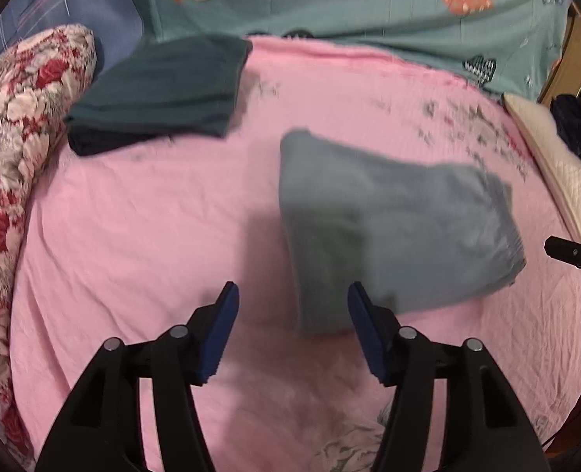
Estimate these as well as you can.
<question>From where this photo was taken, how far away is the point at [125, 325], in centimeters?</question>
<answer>15.3 centimeters</answer>
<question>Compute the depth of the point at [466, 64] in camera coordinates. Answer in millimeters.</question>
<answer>378 millimeters</answer>
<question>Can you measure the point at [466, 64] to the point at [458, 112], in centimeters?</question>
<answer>25.5 centimeters</answer>
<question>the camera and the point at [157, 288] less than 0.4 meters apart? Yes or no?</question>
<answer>Yes</answer>
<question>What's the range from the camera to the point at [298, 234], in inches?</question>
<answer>7.0 inches</answer>
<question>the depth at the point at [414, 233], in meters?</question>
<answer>0.184 meters</answer>
